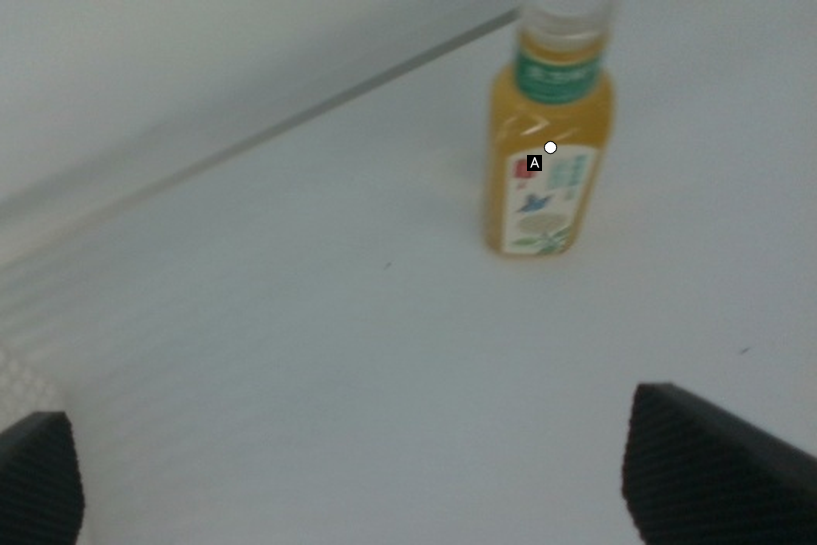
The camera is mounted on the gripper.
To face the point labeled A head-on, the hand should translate 11cm right and 0cm up.
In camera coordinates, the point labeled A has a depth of 36cm.
